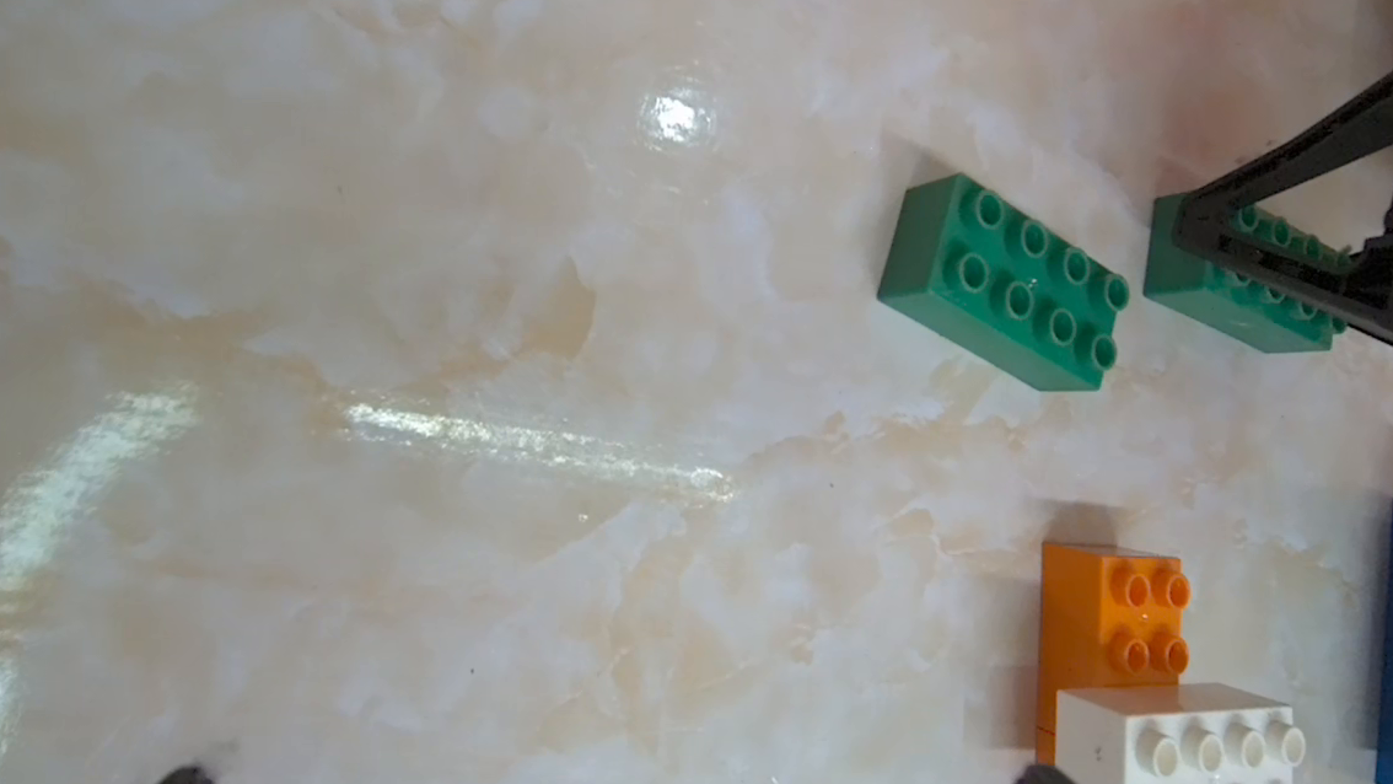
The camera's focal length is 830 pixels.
- the white lego brick at (1188, 760) distance to camera (centimetres): 19.9
- the green brick at (983, 273) distance to camera (centimetres): 20.7
- the orange brick at (1114, 595) distance to camera (centimetres): 22.2
